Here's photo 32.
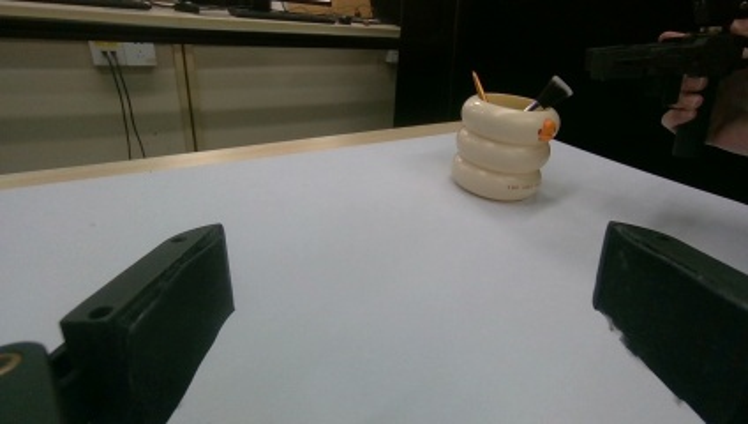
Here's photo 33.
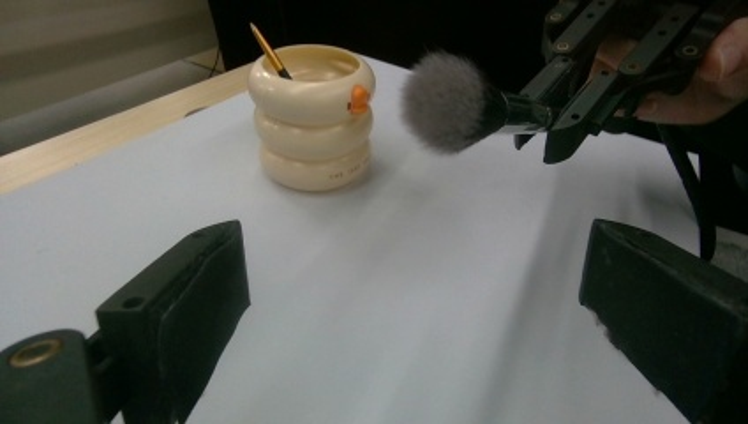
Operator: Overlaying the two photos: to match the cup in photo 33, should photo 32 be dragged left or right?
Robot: left
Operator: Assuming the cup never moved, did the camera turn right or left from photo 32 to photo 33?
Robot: right
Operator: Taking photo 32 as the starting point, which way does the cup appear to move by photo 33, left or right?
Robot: left
